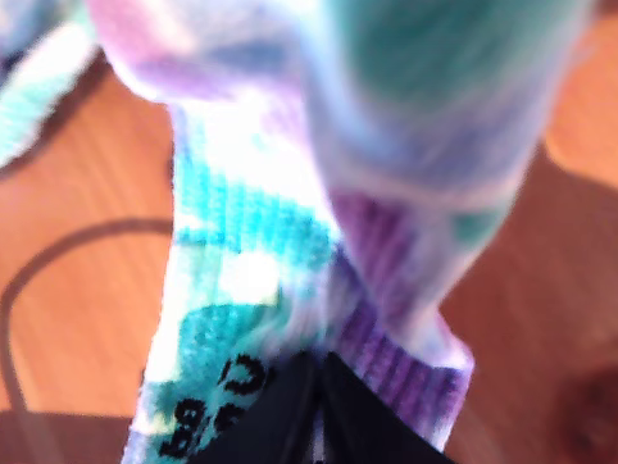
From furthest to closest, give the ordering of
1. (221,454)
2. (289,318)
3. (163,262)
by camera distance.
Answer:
(163,262)
(289,318)
(221,454)

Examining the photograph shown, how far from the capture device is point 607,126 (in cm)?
13.8

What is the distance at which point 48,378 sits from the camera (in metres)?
0.148

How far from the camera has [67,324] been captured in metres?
0.150

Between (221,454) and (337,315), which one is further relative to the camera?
(337,315)

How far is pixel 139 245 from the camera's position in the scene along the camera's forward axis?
0.494ft

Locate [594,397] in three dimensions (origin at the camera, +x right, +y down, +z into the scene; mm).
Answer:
(62, 36, 128)

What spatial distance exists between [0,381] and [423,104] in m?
0.126

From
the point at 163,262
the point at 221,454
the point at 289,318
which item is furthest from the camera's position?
the point at 163,262

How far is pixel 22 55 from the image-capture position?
140 millimetres

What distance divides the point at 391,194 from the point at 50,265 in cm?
9.1

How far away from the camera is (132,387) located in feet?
0.473

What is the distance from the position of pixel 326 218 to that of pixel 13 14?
8.8 centimetres

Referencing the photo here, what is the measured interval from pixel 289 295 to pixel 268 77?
0.165 ft

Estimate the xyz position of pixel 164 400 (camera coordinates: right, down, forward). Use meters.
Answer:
(-0.029, 0.033, 0.115)

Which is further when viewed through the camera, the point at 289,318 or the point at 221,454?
the point at 289,318

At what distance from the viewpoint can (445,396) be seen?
126 mm

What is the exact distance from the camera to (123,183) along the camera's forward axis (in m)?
0.154

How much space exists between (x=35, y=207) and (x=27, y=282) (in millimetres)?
20

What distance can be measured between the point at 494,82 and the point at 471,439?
0.267 ft

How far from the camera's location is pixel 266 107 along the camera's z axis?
0.133 meters

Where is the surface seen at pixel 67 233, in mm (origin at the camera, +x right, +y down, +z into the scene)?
(-64, 1, 154)
